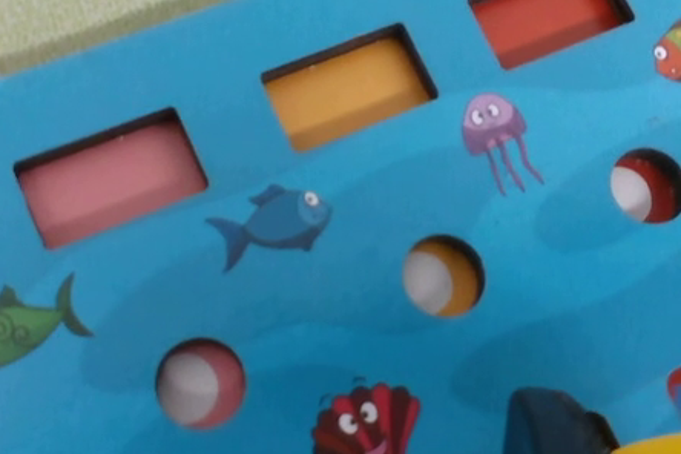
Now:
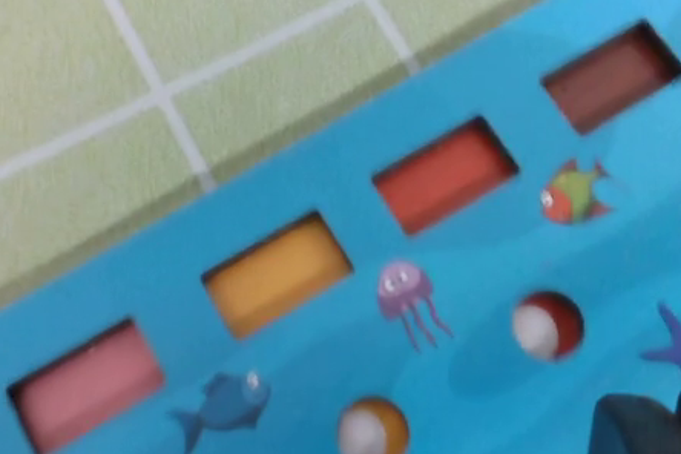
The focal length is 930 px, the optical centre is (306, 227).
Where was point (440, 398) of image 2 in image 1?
[523, 248]
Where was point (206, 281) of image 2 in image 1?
[266, 83]
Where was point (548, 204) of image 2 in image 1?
[661, 58]
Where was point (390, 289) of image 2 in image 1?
[477, 121]
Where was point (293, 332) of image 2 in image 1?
[363, 151]
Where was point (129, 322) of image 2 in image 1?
[171, 115]
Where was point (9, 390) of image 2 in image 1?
[16, 167]
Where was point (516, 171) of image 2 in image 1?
[629, 17]
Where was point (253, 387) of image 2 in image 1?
[312, 205]
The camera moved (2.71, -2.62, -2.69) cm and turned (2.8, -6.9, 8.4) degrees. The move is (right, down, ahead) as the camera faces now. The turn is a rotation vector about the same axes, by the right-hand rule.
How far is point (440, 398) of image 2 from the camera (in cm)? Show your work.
Match in image 1: (523, 248)
Lens distortion: small
Corrected for the turn = (523, 248) rotated by (-2.8, 6.9, -8.4) degrees = (649, 253)
Parallax in x = 649 - 440 = 209 px
Pixels from centre = 649 - 306 = 343 px
Depth = (focal length · move right - pixels from centre · move ahead) / parallax = (930 · 2.71 - 343 · (-2.69)) / 209 = (2520.3 - (-922.67)) / 209 = 3442.97 / 209 = 16.5 cm
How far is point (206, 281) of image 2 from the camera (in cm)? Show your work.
Match in image 1: (266, 83)
Lens distortion: small
Corrected for the turn = (266, 83) rotated by (-2.8, 6.9, -8.4) degrees = (360, 128)
Parallax in x = 360 - 206 = 154 px
Pixels from centre = 360 - 306 = 54 px
Depth = (focal length · move right - pixels from centre · move ahead) / parallax = (930 · 2.71 - 54 · (-2.69)) / 154 = (2520.3 - (-145.26)) / 154 = 2665.56 / 154 = 17.3 cm
